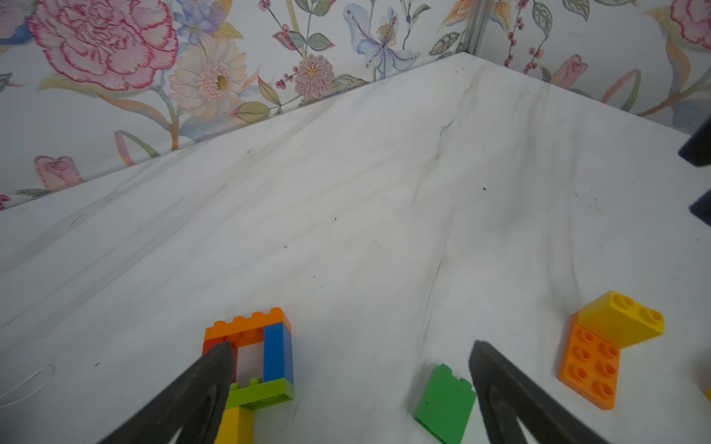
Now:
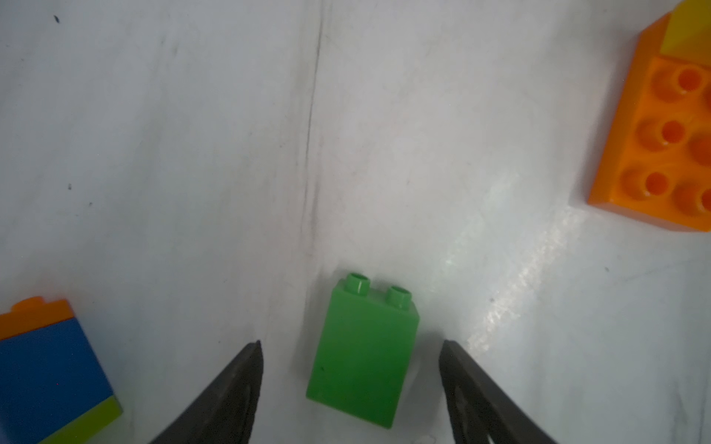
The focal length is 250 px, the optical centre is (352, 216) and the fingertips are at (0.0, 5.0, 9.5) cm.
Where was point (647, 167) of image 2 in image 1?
[577, 365]
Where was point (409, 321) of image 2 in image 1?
[471, 395]
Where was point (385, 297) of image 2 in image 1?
[459, 380]
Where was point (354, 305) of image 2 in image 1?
[443, 379]
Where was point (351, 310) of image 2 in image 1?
[441, 382]
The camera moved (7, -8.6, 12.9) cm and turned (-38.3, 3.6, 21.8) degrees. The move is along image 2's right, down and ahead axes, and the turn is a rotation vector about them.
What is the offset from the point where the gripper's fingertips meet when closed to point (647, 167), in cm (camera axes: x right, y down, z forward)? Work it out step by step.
Match in image 1: (577, 365)
Lens distortion: small
With the camera's turn undone = (577, 365) rotated by (38.3, -3.6, -21.8) degrees = (546, 104)
Parallax in x = 546 - 647 = -101 px
Pixels from centre = 546 - 352 = 194 px
Depth = (focal length * move right - pixels from centre * move ahead) / parallax = (250 * 7 - 194 * 12.9) / (-101) = (1750 - 2502.6) / (-101) = -752.6 / (-101) = 7.5 cm
Right of the camera = (x - centre x) * depth / focal length = (647 - 352) * 7.5 / 250 = 8.8 cm
Down from the camera = (y - centre y) * depth / focal length = (167 - 216) * 7.5 / 250 = -1.5 cm
From the fingertips = (right, down, depth) - fingertips = (8.8, -1.5, 7.5) - (0.0, 5.0, 9.5) = (8.8, -6.5, -2.0) cm
Between the fingers? no
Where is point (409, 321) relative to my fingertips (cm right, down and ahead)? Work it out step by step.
Match in image 1: (471, 395)
Lens distortion: small
With the camera's turn undone = (471, 395) rotated by (38.3, -3.6, -21.8) degrees = (456, 163)
Parallax in y = 163 - 321 = -158 px
Pixels from centre = 163 - 216 = -53 px
Depth = (focal length * move down - pixels from centre * move ahead) / parallax = (250 * (-8.6) - (-53) * 12.9) / (-158) = (-2150 - (-683.7)) / (-158) = -1466.3 / (-158) = 9.3 cm
Right of the camera ≈ 2.1 cm
Down from the camera ≈ 3.7 cm
From the fingertips = (right, down, depth) - fingertips = (2.1, 3.7, 9.3) - (0.0, 5.0, 9.5) = (2.1, -1.3, -0.2) cm
Between the fingers? maybe
